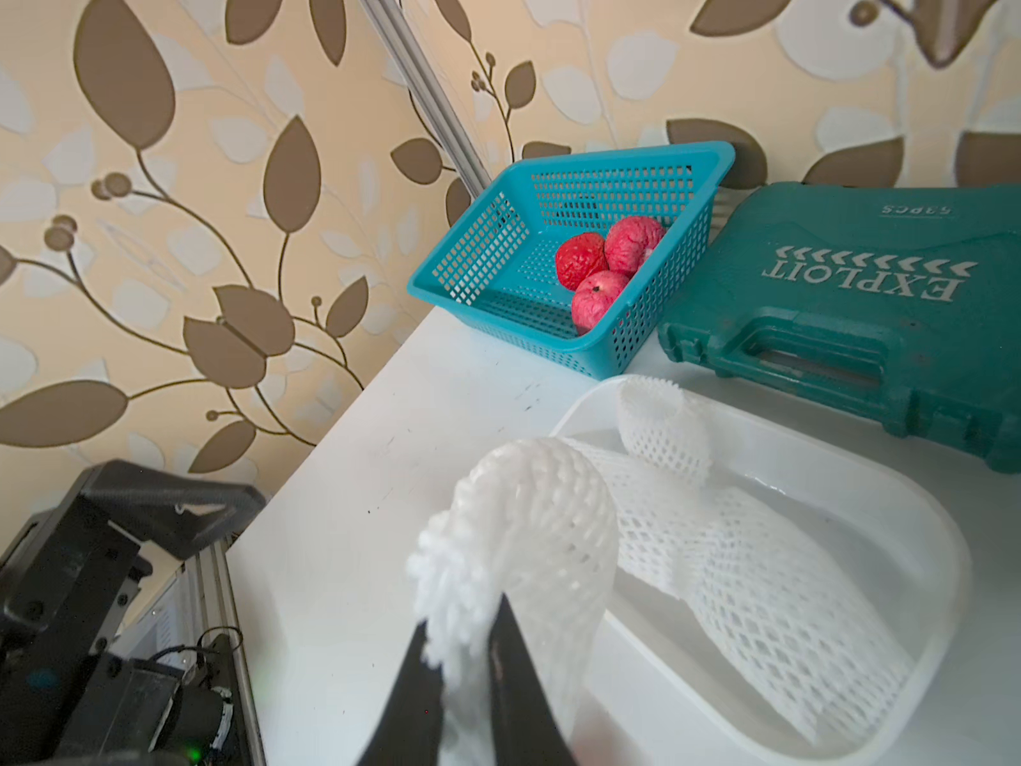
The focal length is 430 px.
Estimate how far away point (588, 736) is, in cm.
30.0
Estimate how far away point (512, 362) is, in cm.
56.0
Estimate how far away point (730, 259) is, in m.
0.39
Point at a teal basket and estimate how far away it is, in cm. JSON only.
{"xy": [485, 274], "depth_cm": 68.4}
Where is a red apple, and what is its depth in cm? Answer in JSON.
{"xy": [605, 284], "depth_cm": 44.6}
